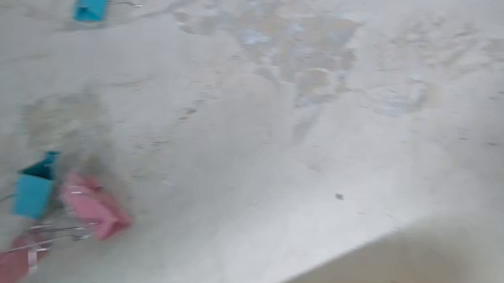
Which way does the teal clip near x=35, y=184 need to move, left or right, to be horizontally centred in the photo? -> Right.
The location of the glossy pink clip near x=91, y=205: how do I move the teal clip near x=35, y=184 there, using the camera's left/right, up/down and forward/back? (in inches) -> Right: 1.4 inches; down: 0.6 inches; forward: 0.3 inches.
